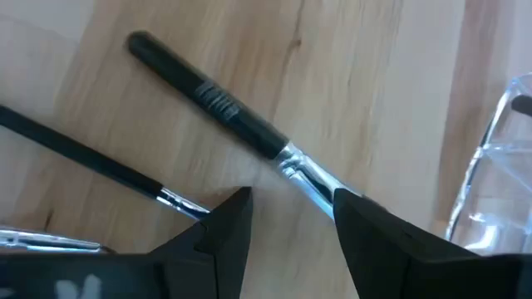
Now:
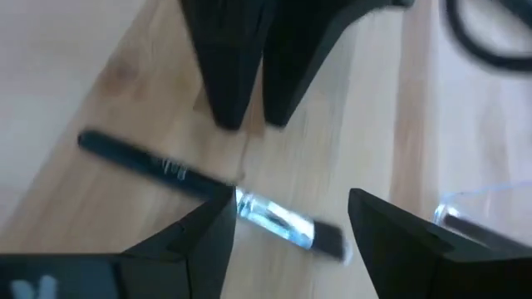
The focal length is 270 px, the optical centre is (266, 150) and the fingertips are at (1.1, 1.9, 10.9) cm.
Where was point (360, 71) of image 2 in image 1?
out of view
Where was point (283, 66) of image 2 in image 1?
out of view
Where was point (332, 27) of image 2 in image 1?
out of view
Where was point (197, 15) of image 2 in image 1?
out of view
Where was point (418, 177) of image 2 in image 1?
[485, 63]
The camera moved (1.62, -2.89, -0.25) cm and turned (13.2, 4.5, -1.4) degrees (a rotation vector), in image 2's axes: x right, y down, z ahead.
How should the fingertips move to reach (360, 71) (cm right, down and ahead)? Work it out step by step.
Same point in image 1: out of view, so can't triangulate
Depth ≈ 18.7 cm
Right of the camera = (x - centre x) * depth / focal length = (360 - 266) * 18.7 / 270 = 6.5 cm
Down from the camera = (y - centre y) * depth / focal length = (71 - 150) * 18.7 / 270 = -5.5 cm
From the fingertips = (right, down, depth) - fingertips = (6.5, -5.5, 18.7) - (1.1, 1.9, 10.9) = (5.4, -7.4, 7.8) cm
Between the fingers? no
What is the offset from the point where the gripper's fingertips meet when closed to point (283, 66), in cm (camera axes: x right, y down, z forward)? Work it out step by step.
Same point in image 1: out of view, so can't triangulate
Depth ≈ 12.6 cm
Right of the camera = (x - centre x) * depth / focal length = (283 - 266) * 12.6 / 270 = 0.8 cm
Down from the camera = (y - centre y) * depth / focal length = (66 - 150) * 12.6 / 270 = -3.9 cm
From the fingertips = (right, down, depth) - fingertips = (0.8, -3.9, 12.6) - (1.1, 1.9, 10.9) = (-0.3, -5.8, 1.7) cm
Between the fingers? no
